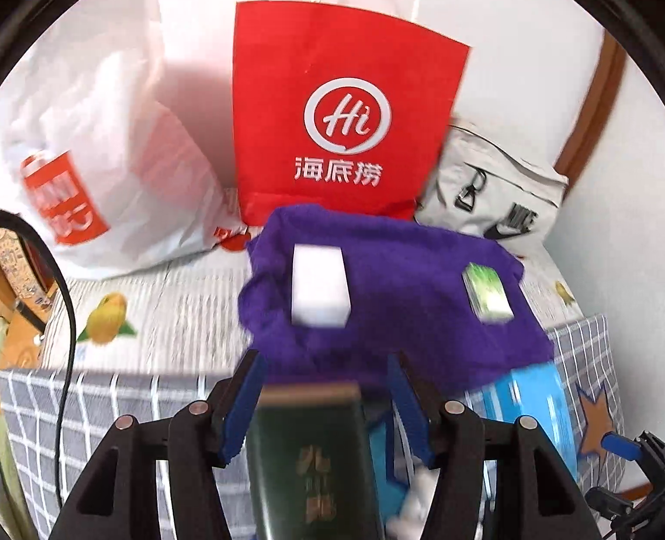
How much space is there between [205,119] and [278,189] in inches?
6.92

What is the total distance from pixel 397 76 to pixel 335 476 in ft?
1.07

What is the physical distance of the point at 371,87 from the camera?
209mm

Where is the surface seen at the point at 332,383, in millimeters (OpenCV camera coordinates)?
(0, 75, 165)

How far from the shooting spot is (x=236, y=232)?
1.046 ft

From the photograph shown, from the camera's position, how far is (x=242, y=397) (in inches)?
3.20

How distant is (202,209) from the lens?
0.26m

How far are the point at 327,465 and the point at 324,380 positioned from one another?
2.31 inches

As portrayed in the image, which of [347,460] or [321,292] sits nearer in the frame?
[347,460]

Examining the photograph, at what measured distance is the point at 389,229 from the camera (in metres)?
0.33

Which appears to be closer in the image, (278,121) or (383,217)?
(278,121)

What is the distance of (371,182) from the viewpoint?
11.70 inches

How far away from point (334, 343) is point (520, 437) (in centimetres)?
19.4

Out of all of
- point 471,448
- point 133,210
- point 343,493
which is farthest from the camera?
point 133,210

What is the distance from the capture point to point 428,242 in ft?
1.14

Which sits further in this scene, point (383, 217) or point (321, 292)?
point (383, 217)

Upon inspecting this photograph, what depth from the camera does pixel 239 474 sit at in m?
0.15

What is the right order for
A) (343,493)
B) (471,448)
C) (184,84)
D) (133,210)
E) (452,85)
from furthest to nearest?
1. (184,84)
2. (452,85)
3. (133,210)
4. (343,493)
5. (471,448)

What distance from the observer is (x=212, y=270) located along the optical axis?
0.915 feet

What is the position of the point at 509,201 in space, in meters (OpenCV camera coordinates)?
(0.266, -0.108, 0.328)

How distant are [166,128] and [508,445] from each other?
297mm

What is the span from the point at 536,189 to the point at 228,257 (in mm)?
487

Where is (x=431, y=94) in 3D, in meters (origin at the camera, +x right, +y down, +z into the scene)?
(0.101, -0.181, 0.216)
